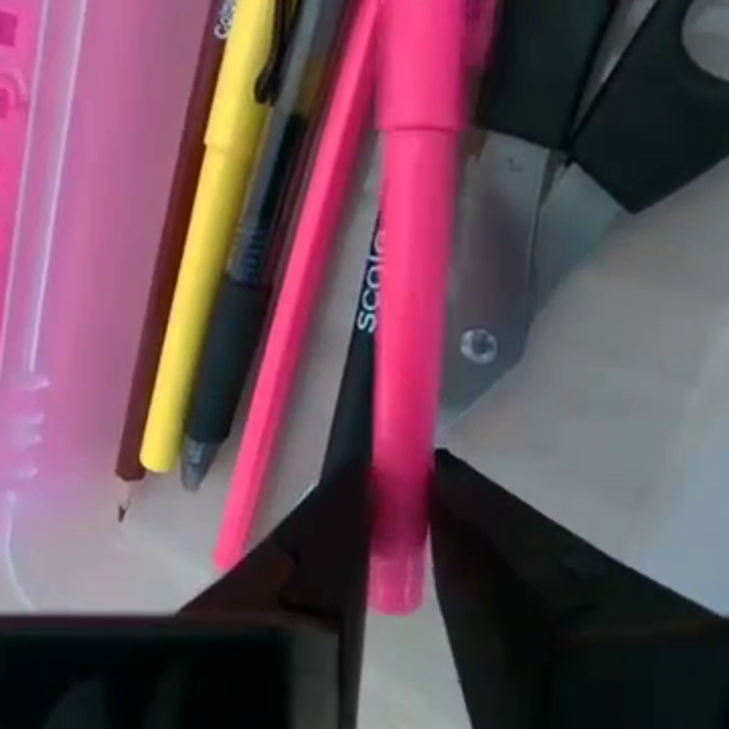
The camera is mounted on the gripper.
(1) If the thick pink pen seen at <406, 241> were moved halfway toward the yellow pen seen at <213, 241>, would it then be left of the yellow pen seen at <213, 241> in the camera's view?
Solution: no
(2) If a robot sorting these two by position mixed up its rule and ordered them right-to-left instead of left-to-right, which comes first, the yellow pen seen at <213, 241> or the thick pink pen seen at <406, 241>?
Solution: the thick pink pen
